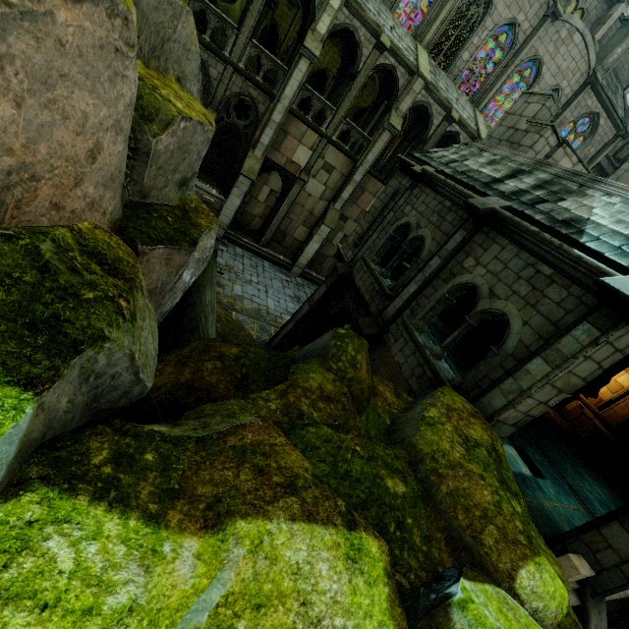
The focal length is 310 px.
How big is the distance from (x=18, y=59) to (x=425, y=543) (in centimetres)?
541

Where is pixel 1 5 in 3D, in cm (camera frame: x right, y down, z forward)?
(-201, -198, 202)

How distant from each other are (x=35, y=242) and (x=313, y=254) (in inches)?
835

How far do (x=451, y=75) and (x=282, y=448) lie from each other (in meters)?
26.7

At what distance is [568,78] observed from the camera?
22.2 m

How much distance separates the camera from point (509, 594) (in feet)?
10.5

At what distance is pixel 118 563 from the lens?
58.1 inches

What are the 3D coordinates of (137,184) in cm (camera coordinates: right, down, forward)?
(-226, -166, 400)

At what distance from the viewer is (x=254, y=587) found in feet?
5.44

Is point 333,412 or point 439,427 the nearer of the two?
point 333,412

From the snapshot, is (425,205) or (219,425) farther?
(425,205)

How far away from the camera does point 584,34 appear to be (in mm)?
20688

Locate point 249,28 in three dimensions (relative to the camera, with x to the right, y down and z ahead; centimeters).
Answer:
(-321, -1403, 1545)

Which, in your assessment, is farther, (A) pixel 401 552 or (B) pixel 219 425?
(A) pixel 401 552

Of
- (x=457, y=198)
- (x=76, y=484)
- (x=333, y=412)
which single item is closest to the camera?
(x=76, y=484)

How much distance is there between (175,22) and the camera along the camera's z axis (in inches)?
170

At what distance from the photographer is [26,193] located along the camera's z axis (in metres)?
2.68

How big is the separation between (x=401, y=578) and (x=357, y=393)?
7.89ft

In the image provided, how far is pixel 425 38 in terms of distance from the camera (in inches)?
749

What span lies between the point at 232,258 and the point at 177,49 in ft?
50.6

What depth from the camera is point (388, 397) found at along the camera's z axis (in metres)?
5.73

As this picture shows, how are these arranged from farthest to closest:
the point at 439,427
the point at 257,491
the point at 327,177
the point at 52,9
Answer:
the point at 327,177, the point at 439,427, the point at 52,9, the point at 257,491

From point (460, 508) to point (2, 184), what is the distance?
17.8 ft
